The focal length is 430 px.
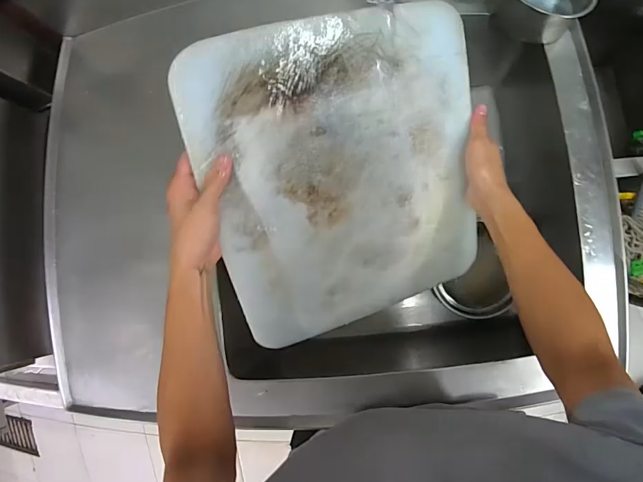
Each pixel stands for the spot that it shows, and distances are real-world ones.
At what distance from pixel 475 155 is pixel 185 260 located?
1.176 feet

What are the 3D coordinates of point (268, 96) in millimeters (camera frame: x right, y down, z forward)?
(-57, -149, 420)

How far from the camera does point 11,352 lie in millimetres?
619

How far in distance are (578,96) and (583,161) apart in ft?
0.34

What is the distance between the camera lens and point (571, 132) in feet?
1.72

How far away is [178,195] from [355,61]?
0.24 metres

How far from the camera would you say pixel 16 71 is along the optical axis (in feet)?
1.87

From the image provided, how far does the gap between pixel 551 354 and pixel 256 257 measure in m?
0.35

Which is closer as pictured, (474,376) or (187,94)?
(187,94)

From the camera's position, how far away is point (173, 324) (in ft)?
1.42

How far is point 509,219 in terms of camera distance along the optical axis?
45.6cm

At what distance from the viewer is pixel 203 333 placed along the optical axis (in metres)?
0.44

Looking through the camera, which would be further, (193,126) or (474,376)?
(474,376)

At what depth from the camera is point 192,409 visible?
396mm

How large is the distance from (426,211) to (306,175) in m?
0.17

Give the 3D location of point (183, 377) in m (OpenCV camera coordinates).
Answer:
(-0.146, 0.141, 0.411)

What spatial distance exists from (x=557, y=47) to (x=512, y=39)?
0.255ft

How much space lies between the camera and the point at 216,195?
0.43 meters

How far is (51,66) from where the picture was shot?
2.068ft

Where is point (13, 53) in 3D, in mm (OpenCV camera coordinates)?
(-556, -330, 555)
